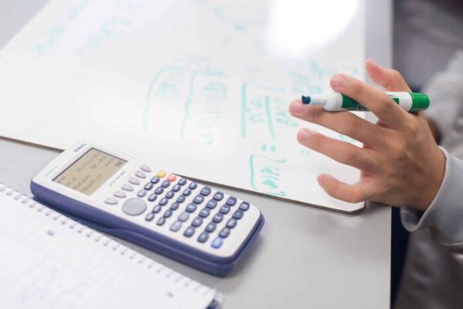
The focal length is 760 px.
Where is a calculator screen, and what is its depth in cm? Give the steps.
Location: (90, 171)
Edge pixels: (55, 182), (124, 160)
Span in the image = √((124 - 55)² + (182 - 160)²) = 72 px
True span ≈ 5.8 cm
Depth = focal length · true span / span in the image = 760 · 5.8 / 72 = 61.2 cm
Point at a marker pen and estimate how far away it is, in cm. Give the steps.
Location: (353, 105)
Edge pixels: (303, 102), (428, 101)
Span in the image = √((428 - 303)² + (102 - 101)²) = 125 px
True span ≈ 10.3 cm
Depth = focal length · true span / span in the image = 760 · 10.3 / 125 = 62.6 cm
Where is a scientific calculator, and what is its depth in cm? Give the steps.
Location: (149, 207)
Edge pixels: (42, 169), (251, 243)
Span in the image = √((251 - 42)² + (243 - 169)²) = 222 px
True span ≈ 17.1 cm
Depth = focal length · true span / span in the image = 760 · 17.1 / 222 = 58.5 cm
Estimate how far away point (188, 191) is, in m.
0.602
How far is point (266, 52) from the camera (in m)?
0.819
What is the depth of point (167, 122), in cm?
70.6
